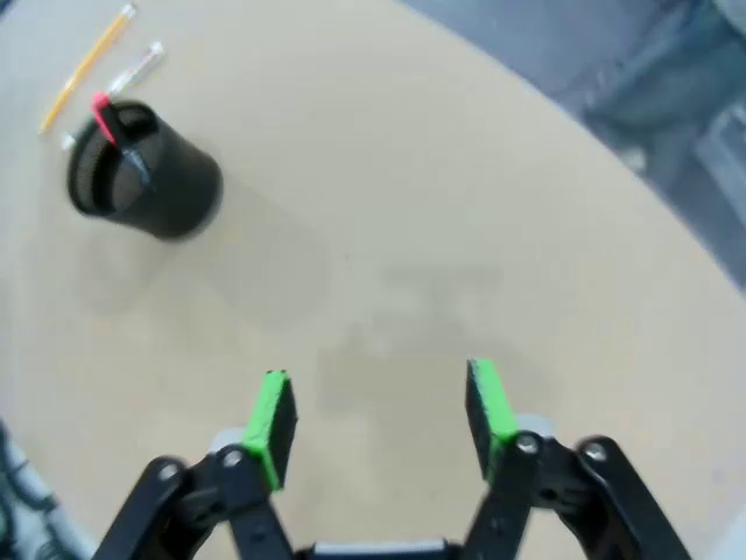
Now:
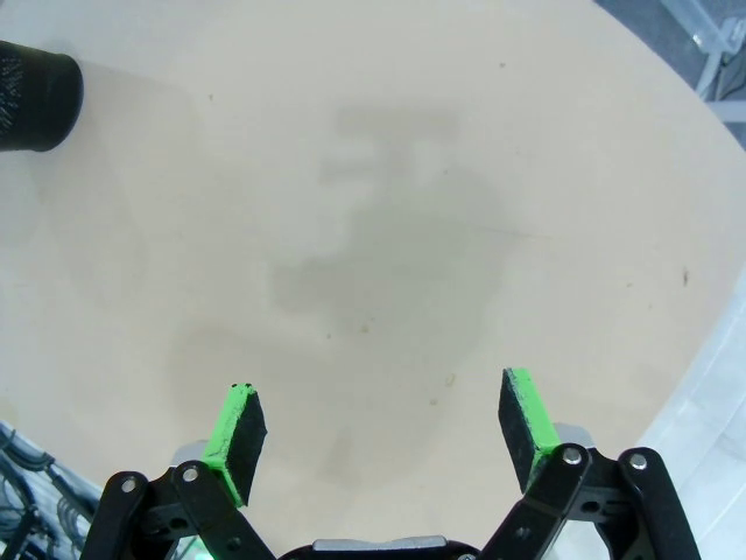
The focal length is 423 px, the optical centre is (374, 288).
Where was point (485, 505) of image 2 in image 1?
out of view
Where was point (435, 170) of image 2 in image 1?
[530, 372]
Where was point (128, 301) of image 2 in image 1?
[211, 414]
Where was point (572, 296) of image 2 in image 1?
hidden
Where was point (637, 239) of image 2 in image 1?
[683, 449]
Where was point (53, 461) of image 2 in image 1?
[55, 507]
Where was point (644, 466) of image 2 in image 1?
on the gripper
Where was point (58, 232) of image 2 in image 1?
[157, 324]
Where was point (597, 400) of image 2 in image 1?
out of view
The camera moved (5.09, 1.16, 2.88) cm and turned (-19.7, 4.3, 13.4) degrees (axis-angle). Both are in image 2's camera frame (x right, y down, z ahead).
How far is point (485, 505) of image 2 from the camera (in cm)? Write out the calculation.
Match in image 1: out of view, so can't triangulate
Estimated depth: about 35.1 cm
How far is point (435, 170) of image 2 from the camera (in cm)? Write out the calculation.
Match in image 1: (530, 372)
Lens distortion: too large to triangulate
Estimated depth: about 27.1 cm
